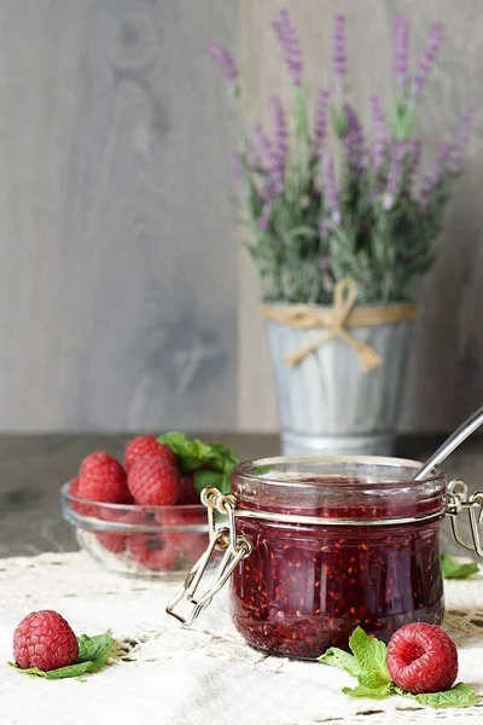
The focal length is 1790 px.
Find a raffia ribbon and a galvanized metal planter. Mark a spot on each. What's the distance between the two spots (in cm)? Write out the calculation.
Raffia ribbon: pixel (339, 322), depth ≈ 102.2 cm
Galvanized metal planter: pixel (338, 387), depth ≈ 103.5 cm
Difference across the image ≈ 3.7 cm
Depth difference = 103.5 − 102.2 = 1.3 cm
Total distance = √(difference across the image² + depth difference²) = √(3.7² + 1.3²) = 3.9 cm
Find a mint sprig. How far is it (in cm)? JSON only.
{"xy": [380, 677], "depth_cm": 62.1}
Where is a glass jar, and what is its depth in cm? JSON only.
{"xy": [327, 551], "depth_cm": 64.0}
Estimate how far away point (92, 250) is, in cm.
124.2
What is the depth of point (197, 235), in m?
1.244
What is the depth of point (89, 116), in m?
1.232
